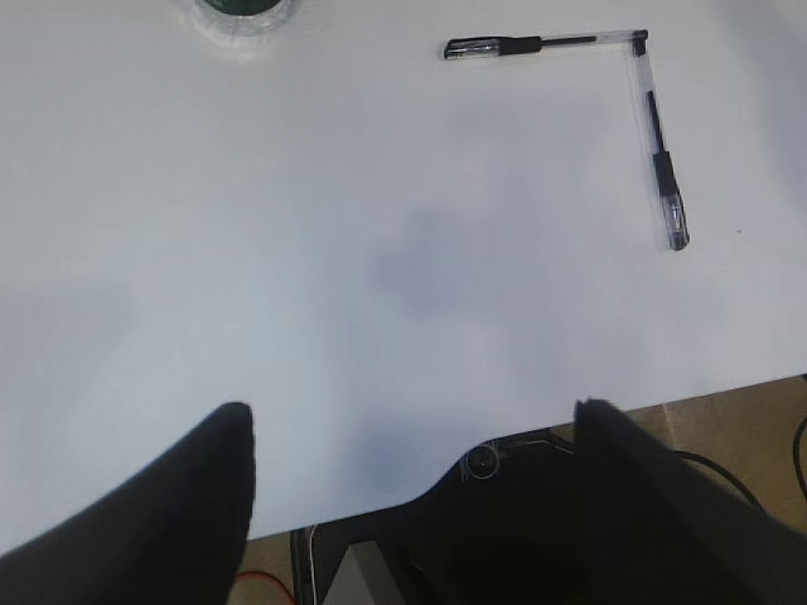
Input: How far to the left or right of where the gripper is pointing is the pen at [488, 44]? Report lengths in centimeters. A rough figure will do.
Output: 5 cm right
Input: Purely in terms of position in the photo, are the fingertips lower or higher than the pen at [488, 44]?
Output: Lower
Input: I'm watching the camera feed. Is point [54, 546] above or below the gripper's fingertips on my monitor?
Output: Below
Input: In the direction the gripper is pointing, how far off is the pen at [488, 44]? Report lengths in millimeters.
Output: Approximately 338 mm
